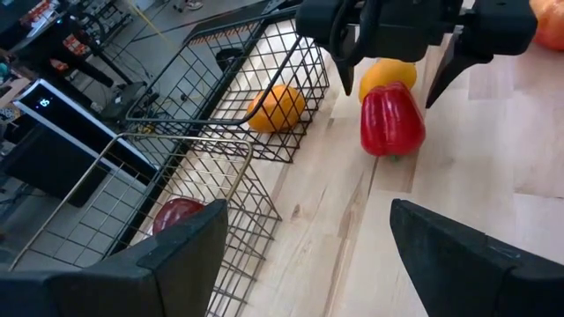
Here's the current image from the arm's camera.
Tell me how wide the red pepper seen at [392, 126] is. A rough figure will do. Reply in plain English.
Around 6 cm across.

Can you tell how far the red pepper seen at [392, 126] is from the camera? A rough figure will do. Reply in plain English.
Maybe 30 cm.

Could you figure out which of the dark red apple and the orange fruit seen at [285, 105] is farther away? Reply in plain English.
The orange fruit is farther.

